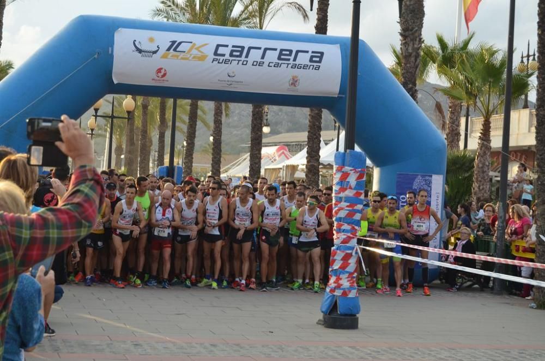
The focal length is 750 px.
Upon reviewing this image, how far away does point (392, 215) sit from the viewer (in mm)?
13516

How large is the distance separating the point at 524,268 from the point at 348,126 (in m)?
5.93

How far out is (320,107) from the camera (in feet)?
46.4

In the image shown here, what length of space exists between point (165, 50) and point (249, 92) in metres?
1.69

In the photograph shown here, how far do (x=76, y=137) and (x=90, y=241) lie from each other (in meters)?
10.1

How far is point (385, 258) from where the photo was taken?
13.6 m

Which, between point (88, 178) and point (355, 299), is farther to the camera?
point (355, 299)

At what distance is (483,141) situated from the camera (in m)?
25.3

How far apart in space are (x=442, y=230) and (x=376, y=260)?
173 centimetres

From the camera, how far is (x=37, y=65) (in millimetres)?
12578

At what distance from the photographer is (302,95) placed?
1362 cm

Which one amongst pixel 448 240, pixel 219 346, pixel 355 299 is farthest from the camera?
pixel 448 240

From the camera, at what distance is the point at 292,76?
44.0ft

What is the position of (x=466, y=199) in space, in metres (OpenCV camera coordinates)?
(6.27, 0.61, 24.20)

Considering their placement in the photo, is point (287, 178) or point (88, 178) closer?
point (88, 178)

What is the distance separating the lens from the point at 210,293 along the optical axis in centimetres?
1230

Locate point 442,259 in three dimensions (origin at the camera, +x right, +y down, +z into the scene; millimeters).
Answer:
(3350, 1549, 14719)

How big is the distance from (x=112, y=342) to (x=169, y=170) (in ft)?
50.5

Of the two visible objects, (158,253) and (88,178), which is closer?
(88,178)

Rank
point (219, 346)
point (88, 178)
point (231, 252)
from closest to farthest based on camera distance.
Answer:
point (88, 178)
point (219, 346)
point (231, 252)

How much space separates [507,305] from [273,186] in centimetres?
451

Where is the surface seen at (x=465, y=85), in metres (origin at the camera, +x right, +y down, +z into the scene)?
(6.75, -3.32, 26.16)

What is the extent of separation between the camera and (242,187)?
1298 cm
